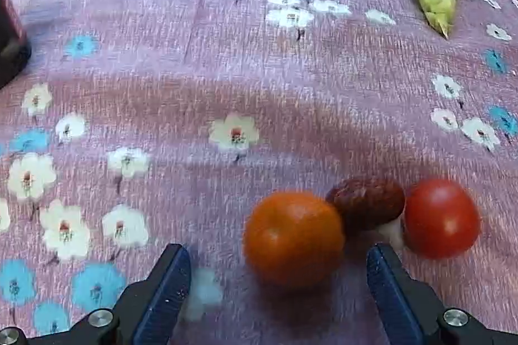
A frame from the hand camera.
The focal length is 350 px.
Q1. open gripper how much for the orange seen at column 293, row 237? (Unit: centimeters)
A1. ~3.3 cm

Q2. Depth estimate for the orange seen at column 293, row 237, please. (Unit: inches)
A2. ~4.1 in

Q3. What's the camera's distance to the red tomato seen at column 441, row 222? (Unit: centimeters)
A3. ~11.3 cm

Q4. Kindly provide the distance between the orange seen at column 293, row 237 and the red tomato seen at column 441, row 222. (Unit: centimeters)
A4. ~5.5 cm

